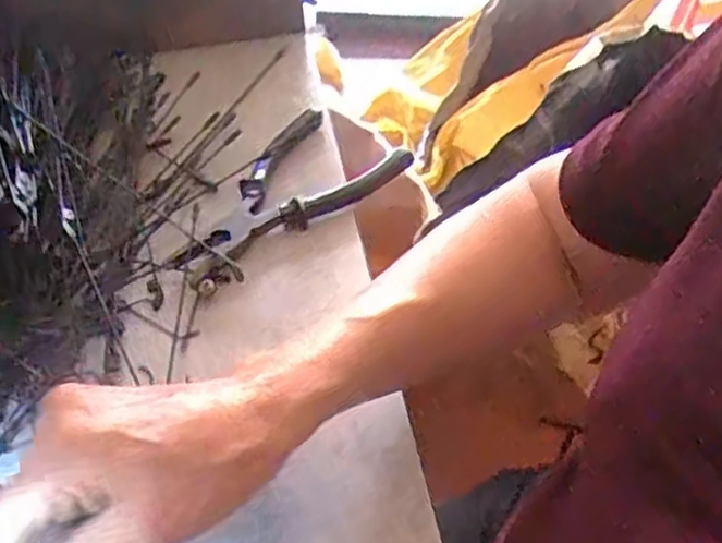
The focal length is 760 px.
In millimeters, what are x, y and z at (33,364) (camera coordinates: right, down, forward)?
(-179, 51, 403)

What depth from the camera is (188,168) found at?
20.19 inches

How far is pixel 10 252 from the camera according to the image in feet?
1.408

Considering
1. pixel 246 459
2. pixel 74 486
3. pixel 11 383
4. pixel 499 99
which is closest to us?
pixel 74 486

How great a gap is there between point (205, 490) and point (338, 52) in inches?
79.52

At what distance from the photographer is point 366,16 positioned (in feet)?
7.621

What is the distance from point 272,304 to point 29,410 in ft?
0.481

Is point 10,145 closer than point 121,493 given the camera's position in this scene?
No

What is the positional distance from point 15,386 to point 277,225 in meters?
0.184

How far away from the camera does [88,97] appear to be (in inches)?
25.00

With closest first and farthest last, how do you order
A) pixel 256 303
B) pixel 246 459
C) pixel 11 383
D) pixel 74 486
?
pixel 74 486 → pixel 246 459 → pixel 11 383 → pixel 256 303

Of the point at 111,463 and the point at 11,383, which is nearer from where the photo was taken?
the point at 111,463

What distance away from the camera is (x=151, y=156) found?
0.532 m

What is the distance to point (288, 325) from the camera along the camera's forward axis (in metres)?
0.441

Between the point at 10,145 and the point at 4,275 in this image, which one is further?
the point at 10,145

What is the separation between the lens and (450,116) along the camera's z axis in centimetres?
95.8

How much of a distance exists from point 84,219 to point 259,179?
0.382 ft

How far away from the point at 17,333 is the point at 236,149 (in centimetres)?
20.3

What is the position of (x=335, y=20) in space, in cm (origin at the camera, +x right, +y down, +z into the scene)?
(-7.4, -71.8, 219.6)

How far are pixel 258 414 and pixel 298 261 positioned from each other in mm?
204

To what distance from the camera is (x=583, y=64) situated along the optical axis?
0.768m

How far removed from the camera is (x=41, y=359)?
40.6 centimetres

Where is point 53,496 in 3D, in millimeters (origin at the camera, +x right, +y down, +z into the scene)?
(-101, 74, 241)
